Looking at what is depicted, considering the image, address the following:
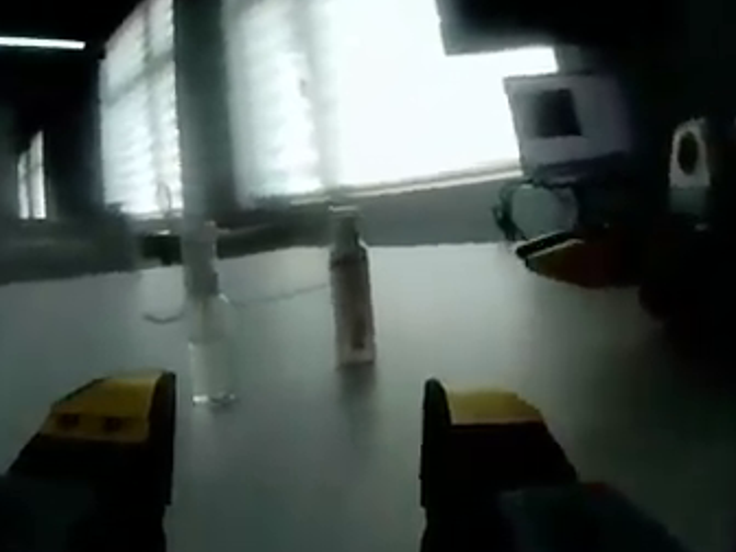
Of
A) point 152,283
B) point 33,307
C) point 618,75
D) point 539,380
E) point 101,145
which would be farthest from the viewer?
point 101,145

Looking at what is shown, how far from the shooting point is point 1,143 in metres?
3.56

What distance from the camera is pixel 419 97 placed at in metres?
1.61

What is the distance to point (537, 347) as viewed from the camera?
0.34 meters

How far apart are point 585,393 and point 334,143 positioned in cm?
180.6

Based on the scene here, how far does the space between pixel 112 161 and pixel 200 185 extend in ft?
5.01

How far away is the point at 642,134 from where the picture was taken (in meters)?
1.06

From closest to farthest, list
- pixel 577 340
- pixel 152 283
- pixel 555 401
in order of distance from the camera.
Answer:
pixel 555 401 → pixel 577 340 → pixel 152 283

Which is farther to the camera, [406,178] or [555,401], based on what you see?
[406,178]

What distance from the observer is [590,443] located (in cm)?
19.5

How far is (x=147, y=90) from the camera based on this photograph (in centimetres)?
297.4

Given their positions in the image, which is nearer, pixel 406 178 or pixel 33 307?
pixel 33 307

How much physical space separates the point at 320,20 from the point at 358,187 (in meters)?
0.78

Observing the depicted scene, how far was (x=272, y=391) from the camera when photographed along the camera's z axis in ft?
1.03

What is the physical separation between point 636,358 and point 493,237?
125.6 cm

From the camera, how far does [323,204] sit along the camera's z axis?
1946mm

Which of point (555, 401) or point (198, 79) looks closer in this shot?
point (555, 401)

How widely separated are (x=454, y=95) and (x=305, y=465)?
1523 mm

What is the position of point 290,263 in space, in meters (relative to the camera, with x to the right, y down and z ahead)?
(-0.174, -0.027, 1.042)

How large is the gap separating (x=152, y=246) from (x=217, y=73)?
106.6 centimetres

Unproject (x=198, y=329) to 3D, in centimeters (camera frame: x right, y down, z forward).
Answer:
(-10.7, 3.7, 28.5)

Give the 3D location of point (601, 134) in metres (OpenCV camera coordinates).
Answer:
(0.597, -0.312, 1.023)

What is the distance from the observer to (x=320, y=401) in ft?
0.96
